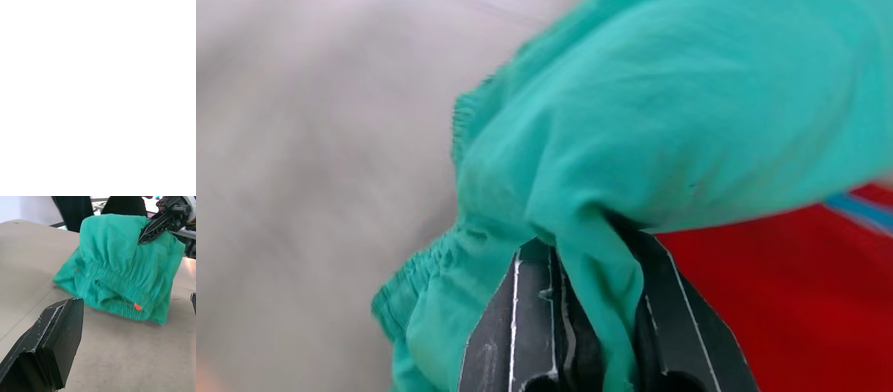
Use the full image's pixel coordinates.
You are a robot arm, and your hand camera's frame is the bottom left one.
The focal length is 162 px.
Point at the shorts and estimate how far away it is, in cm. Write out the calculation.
Location: (124, 273)
Opposite edges: (106, 311), (133, 215)
Size in the image = sqrt((133 - 106)^2 + (311 - 215)^2) = 100 px
Actual size: about 17.5 cm
Distance from the camera = focal length * actual size / size in the image = 162 * 17.5 / 100 = 28.4 cm
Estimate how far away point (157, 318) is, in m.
0.30
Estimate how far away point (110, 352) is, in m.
0.25
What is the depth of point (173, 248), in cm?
30.7
